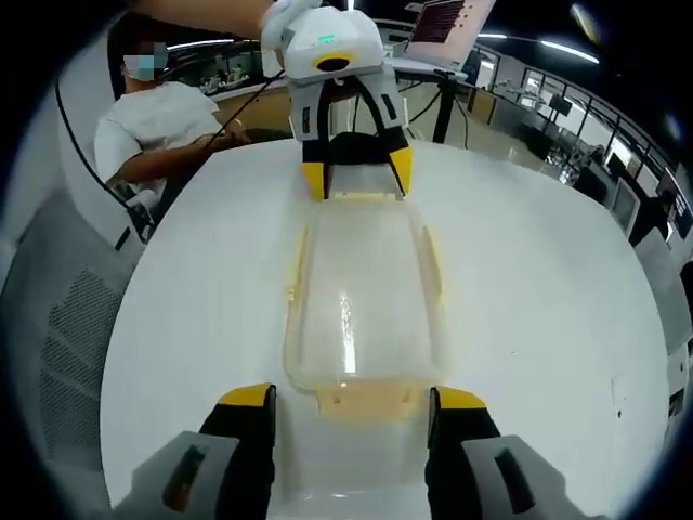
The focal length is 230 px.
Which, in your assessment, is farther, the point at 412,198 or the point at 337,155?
the point at 337,155

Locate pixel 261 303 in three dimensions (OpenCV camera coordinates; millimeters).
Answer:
(-67, 21, 166)

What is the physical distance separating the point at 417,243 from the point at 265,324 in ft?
0.483

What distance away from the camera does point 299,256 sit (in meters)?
0.189

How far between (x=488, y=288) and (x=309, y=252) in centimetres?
16.2

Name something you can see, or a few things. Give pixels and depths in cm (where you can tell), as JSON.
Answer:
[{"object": "white shirt", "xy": [152, 131]}, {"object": "container", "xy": [363, 293], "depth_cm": 17.1}, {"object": "stand", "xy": [444, 27]}]

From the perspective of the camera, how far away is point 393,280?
0.178 meters

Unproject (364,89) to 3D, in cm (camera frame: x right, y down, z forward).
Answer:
(1.4, -16.6, 15.1)

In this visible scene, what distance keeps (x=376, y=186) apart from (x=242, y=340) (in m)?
0.214

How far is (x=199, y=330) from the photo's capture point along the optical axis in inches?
5.93

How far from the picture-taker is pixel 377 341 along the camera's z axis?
0.149 meters

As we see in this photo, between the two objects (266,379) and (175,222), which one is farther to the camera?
(175,222)

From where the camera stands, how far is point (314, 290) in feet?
0.566

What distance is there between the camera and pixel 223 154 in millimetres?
330

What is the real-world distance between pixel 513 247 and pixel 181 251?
36.5cm

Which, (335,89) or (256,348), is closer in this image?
(256,348)

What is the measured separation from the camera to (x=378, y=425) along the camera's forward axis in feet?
0.391

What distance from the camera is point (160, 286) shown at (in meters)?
0.172
